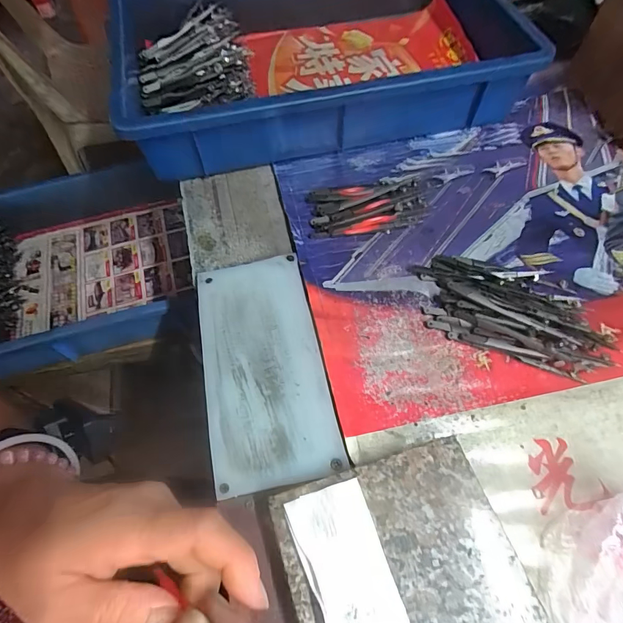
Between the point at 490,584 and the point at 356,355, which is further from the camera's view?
the point at 356,355

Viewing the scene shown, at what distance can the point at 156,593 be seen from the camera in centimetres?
16.4

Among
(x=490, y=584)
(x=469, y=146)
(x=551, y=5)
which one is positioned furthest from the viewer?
(x=551, y=5)

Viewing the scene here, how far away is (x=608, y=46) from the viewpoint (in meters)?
0.44

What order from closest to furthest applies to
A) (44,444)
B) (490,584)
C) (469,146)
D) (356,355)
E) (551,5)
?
(490,584)
(44,444)
(356,355)
(469,146)
(551,5)

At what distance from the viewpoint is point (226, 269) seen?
36.4 cm

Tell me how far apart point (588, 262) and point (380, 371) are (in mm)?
224

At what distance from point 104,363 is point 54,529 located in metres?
0.44

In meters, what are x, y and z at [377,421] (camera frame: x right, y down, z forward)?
(0.049, 0.085, 0.287)

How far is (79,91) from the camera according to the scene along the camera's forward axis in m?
1.18

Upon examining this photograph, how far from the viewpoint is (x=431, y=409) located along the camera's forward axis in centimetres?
29.1

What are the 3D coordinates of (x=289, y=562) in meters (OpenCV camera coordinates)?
(-0.013, 0.151, 0.218)

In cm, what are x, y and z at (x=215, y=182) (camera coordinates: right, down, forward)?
(-10.4, -13.6, 43.5)

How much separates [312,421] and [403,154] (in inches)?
12.51

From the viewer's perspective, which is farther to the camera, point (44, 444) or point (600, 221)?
point (600, 221)

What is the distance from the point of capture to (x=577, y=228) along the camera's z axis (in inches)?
15.09

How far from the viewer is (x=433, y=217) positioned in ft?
1.29

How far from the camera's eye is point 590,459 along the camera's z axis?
0.888ft

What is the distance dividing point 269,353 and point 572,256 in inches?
11.42

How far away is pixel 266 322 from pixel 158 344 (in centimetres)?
28.4

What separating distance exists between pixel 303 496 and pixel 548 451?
0.18m

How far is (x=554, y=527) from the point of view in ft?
0.81

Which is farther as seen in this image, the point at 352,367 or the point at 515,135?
the point at 515,135
